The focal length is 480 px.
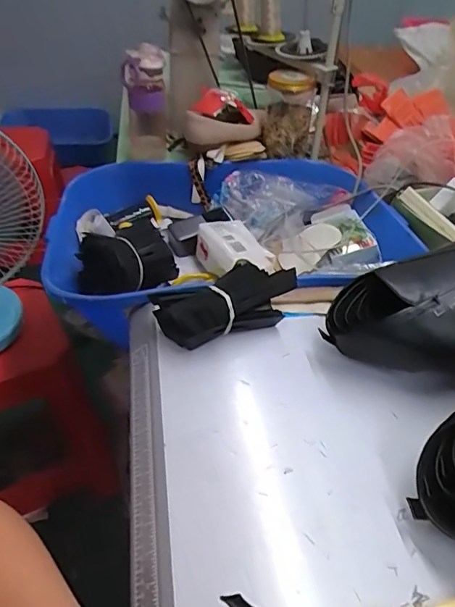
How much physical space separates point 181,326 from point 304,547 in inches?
10.60

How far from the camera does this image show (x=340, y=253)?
91.5 cm

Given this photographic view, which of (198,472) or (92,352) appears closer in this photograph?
(198,472)

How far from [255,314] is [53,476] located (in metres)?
0.87

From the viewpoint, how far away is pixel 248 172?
107.8 cm

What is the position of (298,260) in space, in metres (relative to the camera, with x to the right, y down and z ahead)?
(0.132, -0.080, 0.887)

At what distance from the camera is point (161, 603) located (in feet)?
1.27

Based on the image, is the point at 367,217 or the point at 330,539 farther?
the point at 367,217

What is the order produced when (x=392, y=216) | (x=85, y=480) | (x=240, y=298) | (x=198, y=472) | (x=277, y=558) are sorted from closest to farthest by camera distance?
(x=277, y=558) < (x=198, y=472) < (x=240, y=298) < (x=392, y=216) < (x=85, y=480)

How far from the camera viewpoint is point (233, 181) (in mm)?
1024

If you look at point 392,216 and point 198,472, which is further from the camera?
point 392,216

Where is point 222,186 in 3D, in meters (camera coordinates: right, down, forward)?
(-0.012, -0.253, 1.034)

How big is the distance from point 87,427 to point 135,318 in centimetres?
62.6

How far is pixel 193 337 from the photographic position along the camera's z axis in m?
0.58

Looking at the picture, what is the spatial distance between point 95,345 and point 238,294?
1147 mm

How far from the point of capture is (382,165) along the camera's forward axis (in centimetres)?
102.0

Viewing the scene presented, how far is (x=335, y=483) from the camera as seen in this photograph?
47.1 centimetres

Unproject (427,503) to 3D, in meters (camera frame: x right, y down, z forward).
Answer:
(0.179, 0.179, 0.428)

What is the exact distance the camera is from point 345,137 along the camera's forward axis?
1.10 metres

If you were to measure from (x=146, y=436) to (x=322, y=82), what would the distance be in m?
0.84

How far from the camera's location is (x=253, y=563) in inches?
16.12

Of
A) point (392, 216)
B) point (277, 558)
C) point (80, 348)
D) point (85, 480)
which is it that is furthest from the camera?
point (80, 348)

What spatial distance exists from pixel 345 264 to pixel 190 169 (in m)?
0.39
